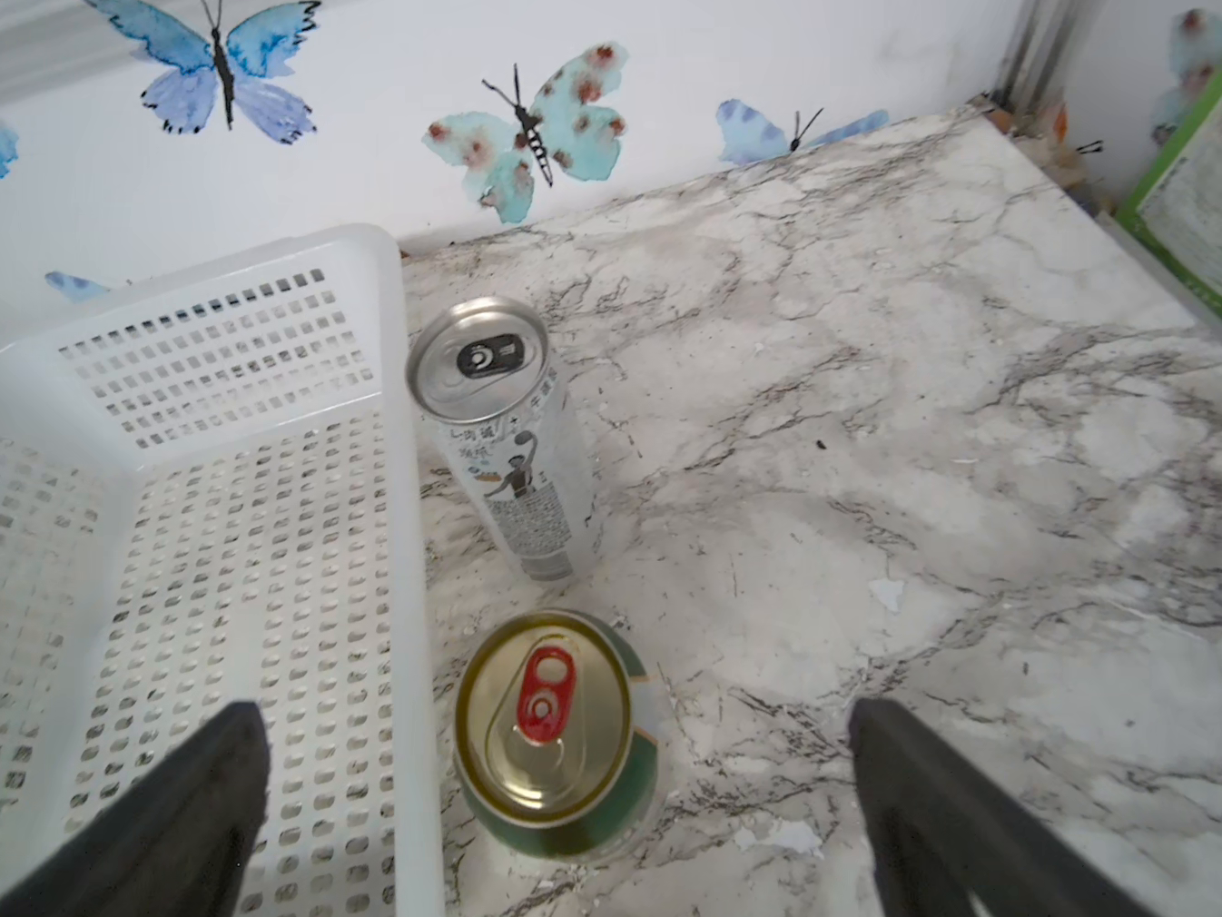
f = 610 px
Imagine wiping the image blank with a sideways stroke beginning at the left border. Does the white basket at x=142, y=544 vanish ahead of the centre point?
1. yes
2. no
1
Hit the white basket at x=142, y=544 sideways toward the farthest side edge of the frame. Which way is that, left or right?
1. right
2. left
1
